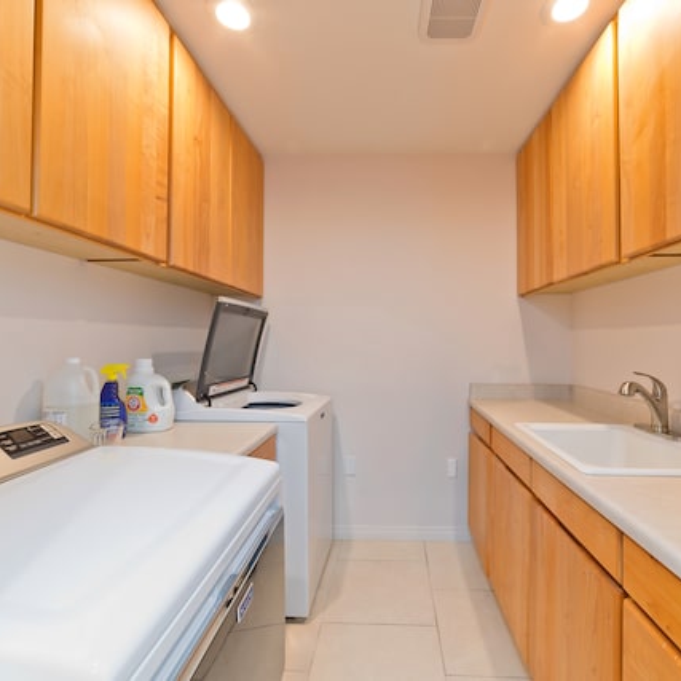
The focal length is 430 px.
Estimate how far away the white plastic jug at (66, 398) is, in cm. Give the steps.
Endpoints: (76, 357), (76, 433)
Real span: about 23.9 cm
Span in pixels = 433 - 357 = 76 px
Depth = focal length * real span / span in pixels = 430 * 23.9 / 76 = 135.2 cm
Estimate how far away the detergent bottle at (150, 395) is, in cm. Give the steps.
Endpoints: (150, 358), (150, 433)
Real span: about 28.7 cm
Span in pixels = 433 - 358 = 75 px
Depth = focal length * real span / span in pixels = 430 * 28.7 / 75 = 164.5 cm
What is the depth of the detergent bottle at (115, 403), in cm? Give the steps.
Endpoints: (114, 362), (112, 441)
Real span: about 27.2 cm
Span in pixels = sqrt((114 - 112)^2 + (441 - 362)^2) = 79 px
Depth = focal length * real span / span in pixels = 430 * 27.2 / 79 = 148.1 cm
